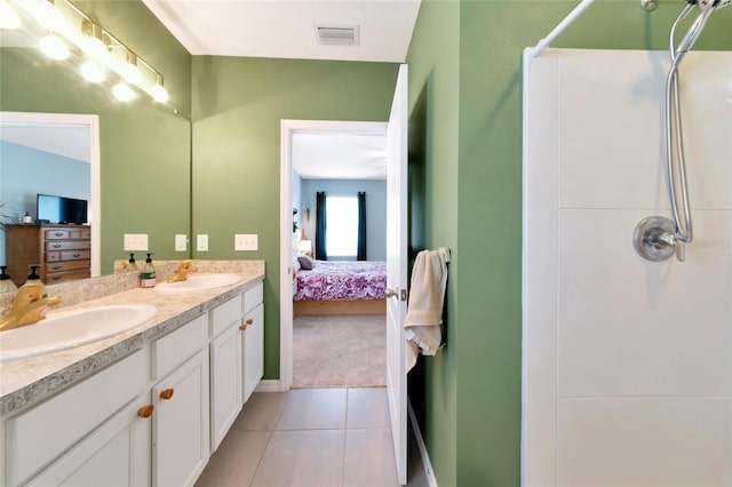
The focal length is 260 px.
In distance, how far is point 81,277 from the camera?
1.21 meters

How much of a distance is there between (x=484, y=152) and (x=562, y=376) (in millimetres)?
797

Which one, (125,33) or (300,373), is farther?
(300,373)

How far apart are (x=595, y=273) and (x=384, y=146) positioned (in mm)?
3625

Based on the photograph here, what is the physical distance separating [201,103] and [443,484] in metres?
2.75

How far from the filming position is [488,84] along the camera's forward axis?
2.85 feet

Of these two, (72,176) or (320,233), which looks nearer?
(72,176)

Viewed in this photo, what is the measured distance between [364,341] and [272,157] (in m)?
2.12

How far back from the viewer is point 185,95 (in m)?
1.92

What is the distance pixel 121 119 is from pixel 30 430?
1.52m

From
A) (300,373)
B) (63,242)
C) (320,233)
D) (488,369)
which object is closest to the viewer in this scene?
(488,369)

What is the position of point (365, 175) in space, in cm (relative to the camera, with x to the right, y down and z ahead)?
(-1, -160, 605)

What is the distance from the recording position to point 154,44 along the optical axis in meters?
1.65

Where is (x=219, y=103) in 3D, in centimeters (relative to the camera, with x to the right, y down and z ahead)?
(-113, -108, 198)

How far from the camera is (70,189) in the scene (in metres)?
1.16

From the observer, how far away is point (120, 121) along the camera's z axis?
141 centimetres

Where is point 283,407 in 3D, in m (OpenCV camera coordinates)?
(-0.59, 1.16, 1.83)

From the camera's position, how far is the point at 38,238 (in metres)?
1.00

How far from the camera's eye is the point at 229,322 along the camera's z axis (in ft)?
4.81

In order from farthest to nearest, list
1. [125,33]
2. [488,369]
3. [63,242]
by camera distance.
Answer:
1. [125,33]
2. [63,242]
3. [488,369]

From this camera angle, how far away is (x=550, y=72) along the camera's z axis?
838 millimetres

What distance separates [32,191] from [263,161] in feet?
3.97

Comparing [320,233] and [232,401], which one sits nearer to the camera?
[232,401]
